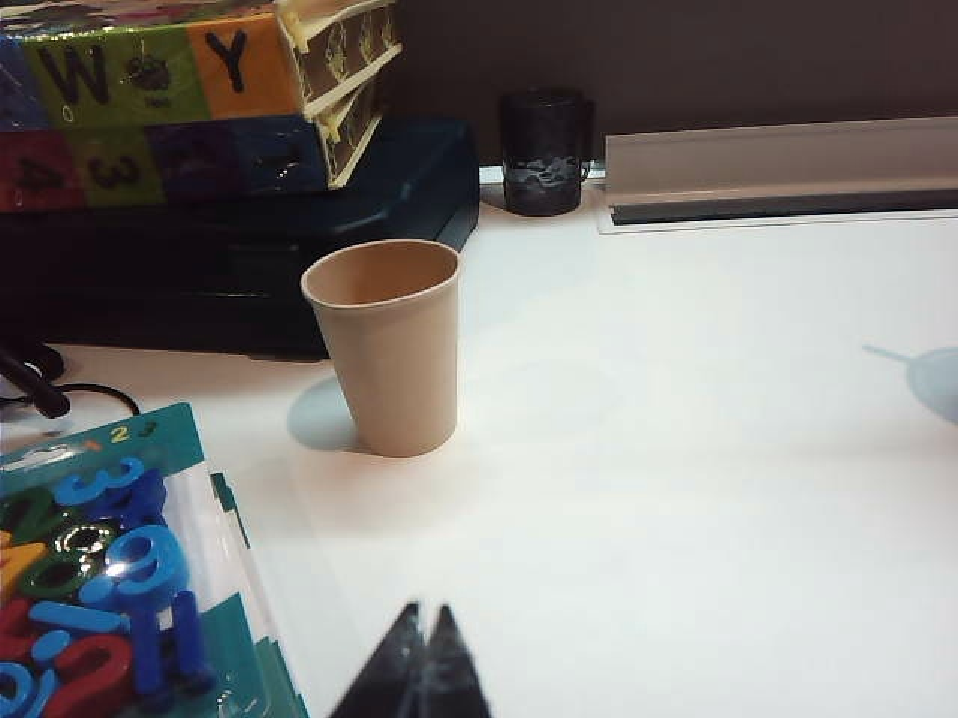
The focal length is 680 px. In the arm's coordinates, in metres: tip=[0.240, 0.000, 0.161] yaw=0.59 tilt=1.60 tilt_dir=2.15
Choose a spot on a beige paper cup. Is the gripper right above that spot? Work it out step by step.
Beige paper cup: pixel (388, 346)
Where the gripper would land: below the picture
Error right in the picture ≈ -0.044 m
Error up in the picture ≈ 0.208 m
Picture right, in the arm's axes = (cos(yaw), sin(yaw)) = (cos(0.59), sin(0.59)) = (0.831, 0.556)
Picture up, in the arm's axes = (-sin(yaw), cos(yaw)) = (-0.556, 0.831)
Move = error right · picture right + error up · picture up = -0.044 · (0.831, 0.556) + 0.208 · (-0.556, 0.831) = (-0.152, 0.148) m
Target = tip + move = (0.240, 0.000) + (-0.152, 0.148) = (0.088, 0.148) m
Length of the move = √((-0.152)² + 0.148²) = 0.212 m
Lined up (within 0.02 m)? 0.212 ≥ 0.02, so no
